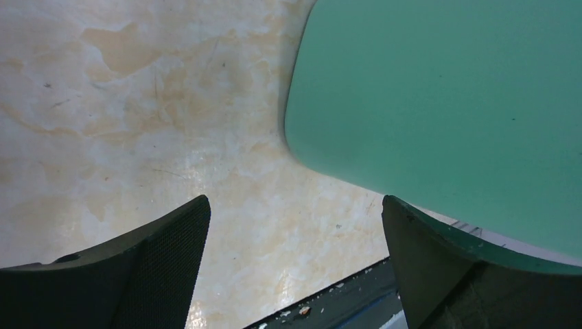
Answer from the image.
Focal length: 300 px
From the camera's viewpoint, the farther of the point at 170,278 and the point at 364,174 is the point at 364,174.
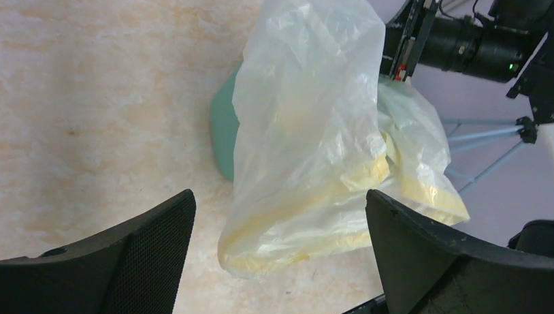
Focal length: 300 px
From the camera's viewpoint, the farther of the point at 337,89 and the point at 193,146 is the point at 193,146.
